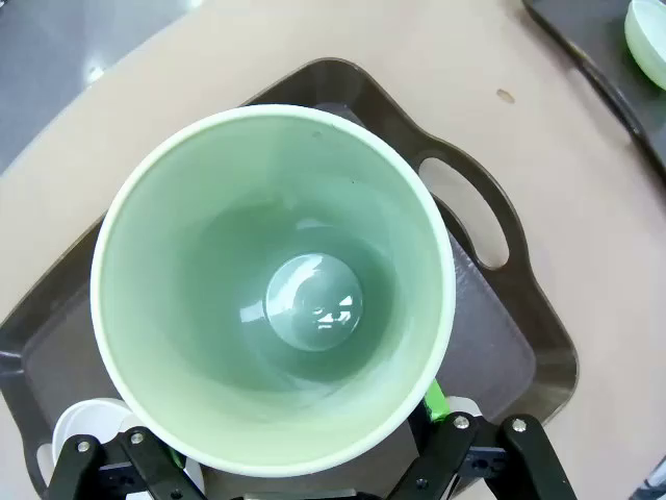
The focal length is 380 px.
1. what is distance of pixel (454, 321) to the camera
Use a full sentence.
As far as I can tell, pixel (454, 321) is 23.2 centimetres from the camera.
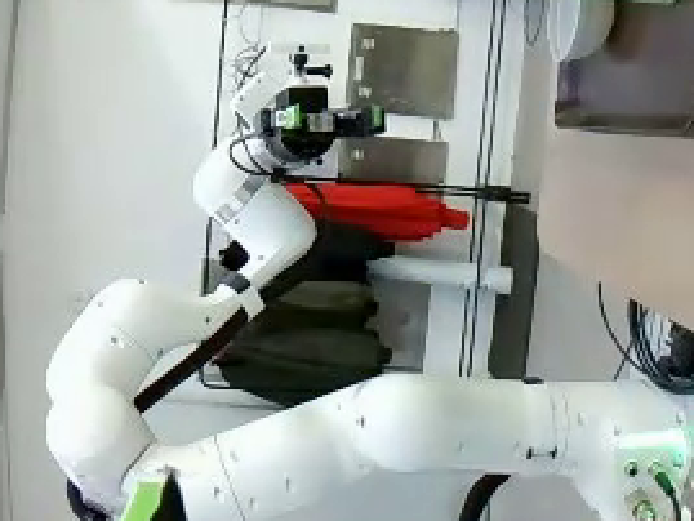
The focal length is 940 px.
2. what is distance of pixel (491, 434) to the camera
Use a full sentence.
As far as I can tell, pixel (491, 434) is 97.7 centimetres from the camera.
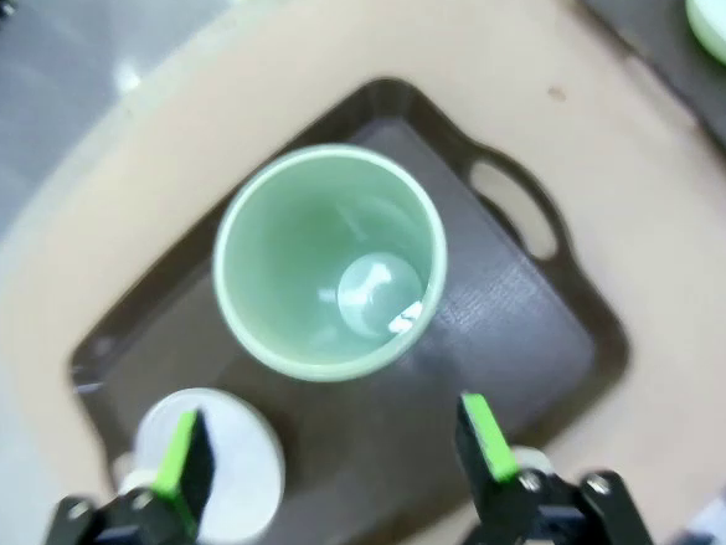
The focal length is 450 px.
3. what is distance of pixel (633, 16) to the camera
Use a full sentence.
As far as I can tell, pixel (633, 16) is 31.1 centimetres from the camera.
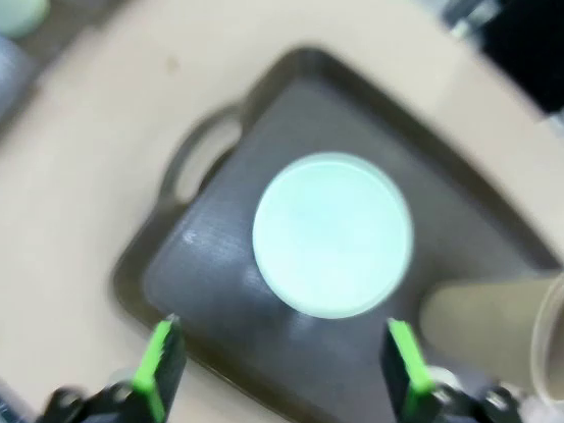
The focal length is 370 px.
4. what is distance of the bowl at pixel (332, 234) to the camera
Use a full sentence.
As far as I can tell, the bowl at pixel (332, 234) is 25.7 centimetres from the camera.
